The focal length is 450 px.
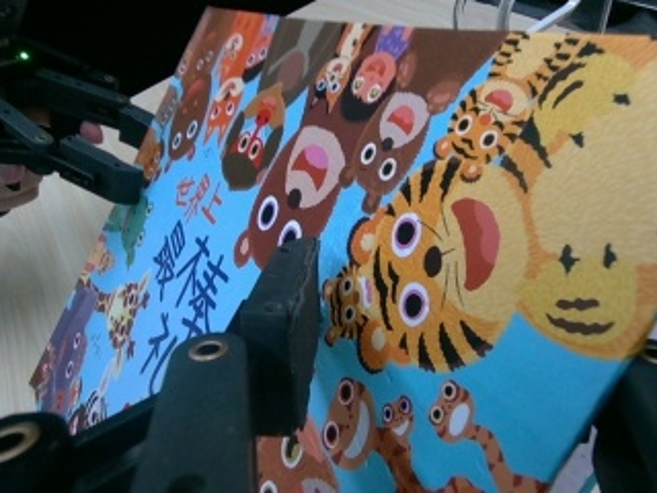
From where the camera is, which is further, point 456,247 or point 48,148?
point 48,148

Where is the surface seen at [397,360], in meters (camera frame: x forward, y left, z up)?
(0.084, -0.013, -0.022)

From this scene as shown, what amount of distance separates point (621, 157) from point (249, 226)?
0.125m

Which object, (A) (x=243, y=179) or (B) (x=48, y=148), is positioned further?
(B) (x=48, y=148)

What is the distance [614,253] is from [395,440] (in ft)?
0.160

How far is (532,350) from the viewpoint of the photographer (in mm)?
65

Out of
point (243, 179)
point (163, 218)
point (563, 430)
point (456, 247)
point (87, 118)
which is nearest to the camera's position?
point (563, 430)

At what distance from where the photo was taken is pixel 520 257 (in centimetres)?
7.0

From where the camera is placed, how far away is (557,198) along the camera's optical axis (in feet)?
0.221

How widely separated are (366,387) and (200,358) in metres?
0.035

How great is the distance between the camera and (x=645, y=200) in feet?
0.190

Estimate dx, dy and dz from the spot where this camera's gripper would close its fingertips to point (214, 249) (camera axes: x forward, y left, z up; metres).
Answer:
(0.068, 0.062, 0.005)

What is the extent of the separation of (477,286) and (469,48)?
49mm

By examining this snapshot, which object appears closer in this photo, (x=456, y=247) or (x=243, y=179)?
(x=456, y=247)

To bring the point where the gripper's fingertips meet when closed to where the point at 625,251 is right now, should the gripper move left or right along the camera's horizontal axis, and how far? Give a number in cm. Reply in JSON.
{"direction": "right", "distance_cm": 2.3}

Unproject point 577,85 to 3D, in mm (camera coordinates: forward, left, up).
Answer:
(69, -40, 26)

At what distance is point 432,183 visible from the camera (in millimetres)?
86

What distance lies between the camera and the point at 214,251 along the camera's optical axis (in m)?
0.179

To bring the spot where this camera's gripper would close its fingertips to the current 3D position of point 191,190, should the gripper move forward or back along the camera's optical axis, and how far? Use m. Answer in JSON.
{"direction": "forward", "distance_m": 0.094}

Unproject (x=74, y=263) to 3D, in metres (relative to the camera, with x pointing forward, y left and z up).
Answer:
(0.375, 0.203, -0.014)

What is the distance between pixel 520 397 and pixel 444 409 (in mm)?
14

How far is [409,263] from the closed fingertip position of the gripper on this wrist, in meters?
0.025

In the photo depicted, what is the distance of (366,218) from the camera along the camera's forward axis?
0.099 meters

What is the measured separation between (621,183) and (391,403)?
2.11 inches

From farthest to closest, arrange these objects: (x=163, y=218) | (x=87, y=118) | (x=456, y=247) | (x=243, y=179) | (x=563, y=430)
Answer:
(x=87, y=118)
(x=163, y=218)
(x=243, y=179)
(x=456, y=247)
(x=563, y=430)

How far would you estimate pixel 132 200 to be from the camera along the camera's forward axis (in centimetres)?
24.6

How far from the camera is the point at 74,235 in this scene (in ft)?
1.306
